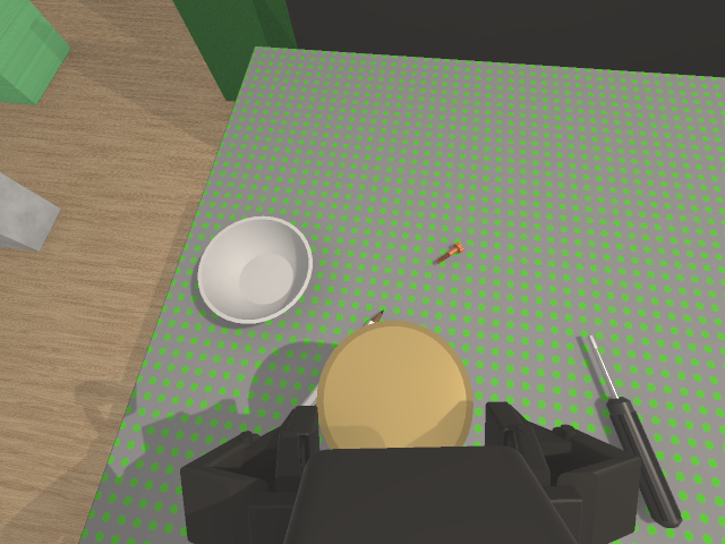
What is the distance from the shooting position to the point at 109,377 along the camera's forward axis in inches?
38.54

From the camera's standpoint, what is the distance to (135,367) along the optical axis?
38.72 inches

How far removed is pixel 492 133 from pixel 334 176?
0.16 metres

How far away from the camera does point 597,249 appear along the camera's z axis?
0.29m

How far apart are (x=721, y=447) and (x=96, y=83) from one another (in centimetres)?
189.2

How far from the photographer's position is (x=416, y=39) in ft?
1.72

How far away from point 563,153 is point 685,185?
0.11 meters

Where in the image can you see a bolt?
[451,252]

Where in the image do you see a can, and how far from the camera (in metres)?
[394, 390], 0.164 metres

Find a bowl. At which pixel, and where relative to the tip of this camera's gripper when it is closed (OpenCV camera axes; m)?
(255, 270), offset (-0.108, -0.070, 0.157)

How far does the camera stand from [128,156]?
1.24 meters

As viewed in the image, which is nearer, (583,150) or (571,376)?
(571,376)

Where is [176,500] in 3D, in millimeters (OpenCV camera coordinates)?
(-129, 160, 253)

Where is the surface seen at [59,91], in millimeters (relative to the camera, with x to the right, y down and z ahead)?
(-1135, -683, 1377)

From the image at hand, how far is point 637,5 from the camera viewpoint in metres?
0.43

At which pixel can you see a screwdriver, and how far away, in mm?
(640,447), 228 mm

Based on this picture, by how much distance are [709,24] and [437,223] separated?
1.603 ft

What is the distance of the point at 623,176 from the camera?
1.044ft

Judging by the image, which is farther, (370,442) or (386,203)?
(386,203)

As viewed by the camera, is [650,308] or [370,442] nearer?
[370,442]

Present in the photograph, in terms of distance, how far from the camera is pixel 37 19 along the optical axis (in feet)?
4.34
